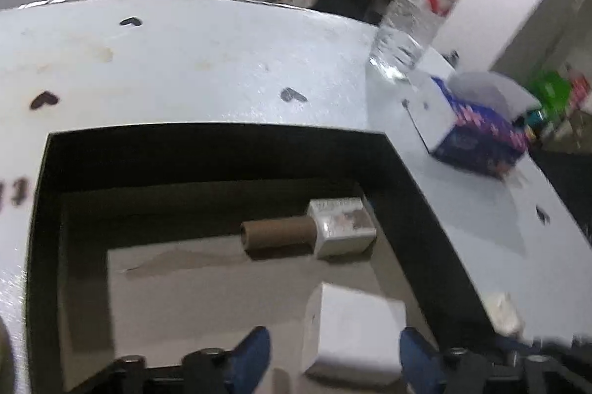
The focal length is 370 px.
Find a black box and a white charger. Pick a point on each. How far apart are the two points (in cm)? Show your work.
Black box: pixel (218, 156), depth ≈ 19.1 cm
White charger: pixel (352, 343), depth ≈ 17.7 cm
Difference across the image ≈ 12.1 cm
Depth difference = 19.1 - 17.7 = 1.4 cm
Total distance = √(difference across the image² + depth difference²) = √(12.1² + 1.4²) = 12.2 cm
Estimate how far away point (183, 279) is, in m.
0.19
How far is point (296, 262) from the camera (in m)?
0.23
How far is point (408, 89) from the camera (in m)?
0.44
